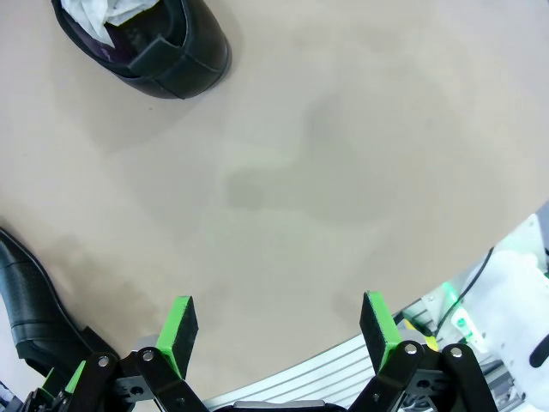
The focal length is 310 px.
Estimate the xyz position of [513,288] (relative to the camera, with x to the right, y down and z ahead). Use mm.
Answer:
(344, 110, 344)

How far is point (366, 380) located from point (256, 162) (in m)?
0.505

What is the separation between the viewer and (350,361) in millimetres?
512

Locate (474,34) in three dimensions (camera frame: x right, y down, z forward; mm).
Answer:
(173, -154, 197)

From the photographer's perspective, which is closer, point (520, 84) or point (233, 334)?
point (520, 84)

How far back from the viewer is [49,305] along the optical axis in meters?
0.298

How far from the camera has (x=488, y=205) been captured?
0.828 ft

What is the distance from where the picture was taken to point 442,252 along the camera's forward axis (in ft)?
0.896

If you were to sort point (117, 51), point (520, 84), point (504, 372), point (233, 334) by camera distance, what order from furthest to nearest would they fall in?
point (504, 372), point (233, 334), point (520, 84), point (117, 51)

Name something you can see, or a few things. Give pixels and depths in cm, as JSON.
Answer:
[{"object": "side shoe", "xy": [29, 308], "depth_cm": 27.3}]

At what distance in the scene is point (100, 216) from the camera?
28.0 cm

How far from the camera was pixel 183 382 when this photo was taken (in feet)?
0.284

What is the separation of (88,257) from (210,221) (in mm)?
156

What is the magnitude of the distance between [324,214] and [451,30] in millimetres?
199

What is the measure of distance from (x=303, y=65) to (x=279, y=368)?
322 millimetres

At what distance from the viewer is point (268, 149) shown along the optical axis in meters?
0.249

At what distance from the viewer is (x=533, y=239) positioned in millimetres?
378

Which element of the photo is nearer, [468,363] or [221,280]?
[468,363]
